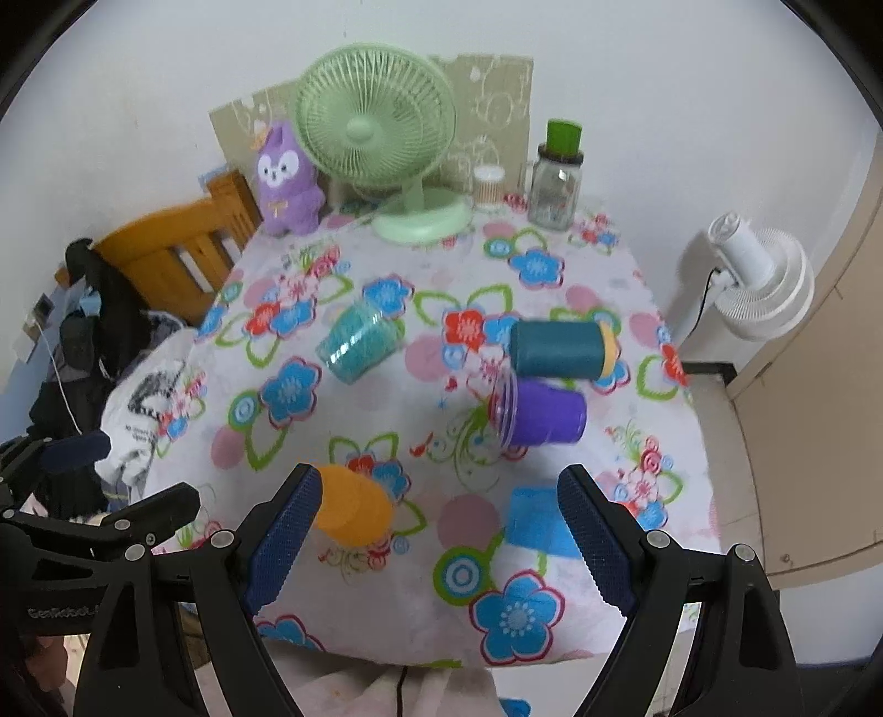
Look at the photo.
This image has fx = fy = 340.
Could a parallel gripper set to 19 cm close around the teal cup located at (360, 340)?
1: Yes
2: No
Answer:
1: Yes
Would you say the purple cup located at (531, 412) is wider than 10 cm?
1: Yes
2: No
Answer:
2: No
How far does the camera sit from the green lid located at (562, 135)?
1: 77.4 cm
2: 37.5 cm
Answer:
2: 37.5 cm
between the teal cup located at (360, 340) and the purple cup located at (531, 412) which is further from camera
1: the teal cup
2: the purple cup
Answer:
1: the teal cup
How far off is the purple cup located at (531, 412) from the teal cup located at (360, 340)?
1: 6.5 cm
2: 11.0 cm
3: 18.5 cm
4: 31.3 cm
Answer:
3: 18.5 cm
